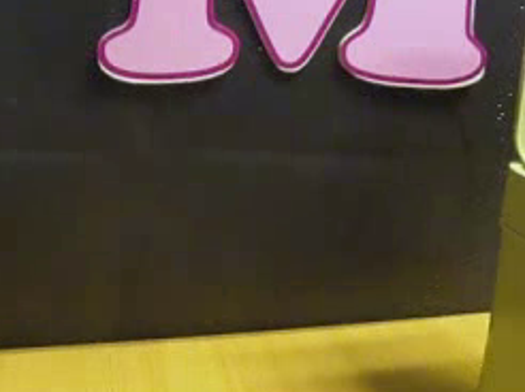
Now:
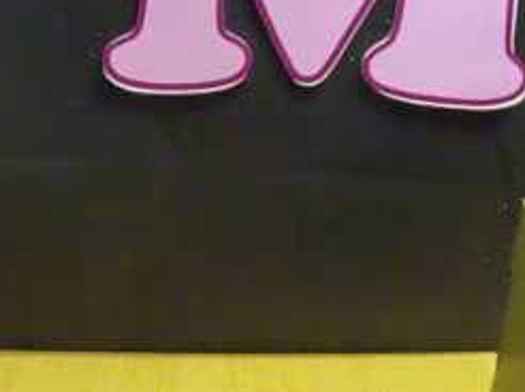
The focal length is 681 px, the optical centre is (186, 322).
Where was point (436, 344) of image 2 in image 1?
[413, 311]
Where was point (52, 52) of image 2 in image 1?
[43, 46]
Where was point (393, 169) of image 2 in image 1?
[367, 148]
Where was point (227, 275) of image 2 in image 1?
[212, 258]
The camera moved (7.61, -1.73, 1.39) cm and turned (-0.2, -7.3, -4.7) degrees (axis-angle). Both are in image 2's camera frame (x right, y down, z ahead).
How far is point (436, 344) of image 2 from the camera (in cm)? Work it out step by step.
In image 1: (413, 311)
Lens distortion: too large to triangulate
Depth by eye ≈ 66.4 cm
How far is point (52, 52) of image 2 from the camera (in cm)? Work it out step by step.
In image 1: (43, 46)
Lens distortion: too large to triangulate
Depth by eye ≈ 48.5 cm
